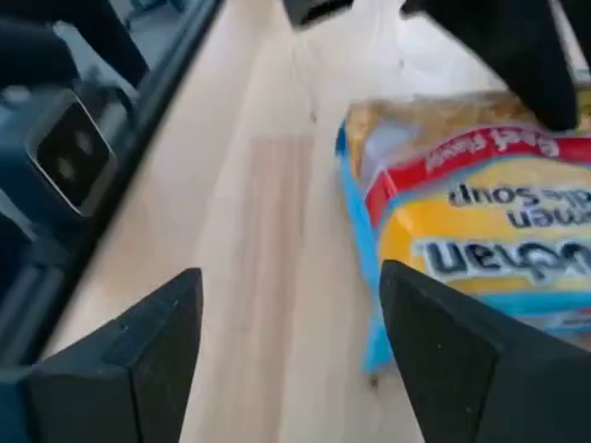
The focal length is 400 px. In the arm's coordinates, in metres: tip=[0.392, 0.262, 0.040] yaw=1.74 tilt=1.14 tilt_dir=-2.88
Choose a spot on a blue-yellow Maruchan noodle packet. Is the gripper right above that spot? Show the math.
Blue-yellow Maruchan noodle packet: at (496, 202)
Spot straight below the gripper: (298, 351)
Gap right in the image ≈ 0.071 m
Gap up in the image ≈ 0.035 m
Image right, in the arm's axes = (cos(yaw), sin(yaw)) = (cos(1.74), sin(1.74)) = (-0.168, 0.986)
Image up, in the arm's axes = (-sin(yaw), cos(yaw)) = (-0.986, -0.168)
Move = gap right · image right + gap up · image up = 0.071 · (-0.168, 0.986) + 0.035 · (-0.986, -0.168) = (-0.046, 0.064) m
Goal = tip + move = (0.392, 0.262) + (-0.046, 0.064) = (0.346, 0.326) m
Distance to move = √((-0.046)² + 0.064²) = 0.079 m
Lined up (within 0.02 m)? 0.079 ≥ 0.02, so no
